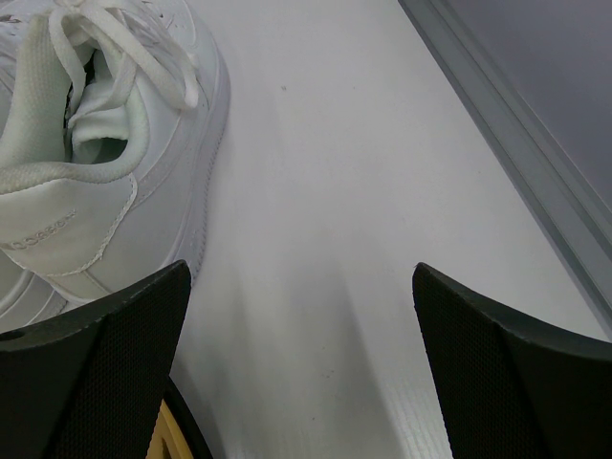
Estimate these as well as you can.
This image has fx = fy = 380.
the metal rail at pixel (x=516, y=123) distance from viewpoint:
319 mm
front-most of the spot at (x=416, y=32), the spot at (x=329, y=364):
The spot at (x=329, y=364)
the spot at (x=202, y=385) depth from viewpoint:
193 mm
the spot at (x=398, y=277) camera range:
223 mm
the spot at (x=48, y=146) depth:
177 mm
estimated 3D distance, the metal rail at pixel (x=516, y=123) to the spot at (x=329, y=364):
263 mm
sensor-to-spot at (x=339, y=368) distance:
197 mm
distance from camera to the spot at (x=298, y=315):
212 mm
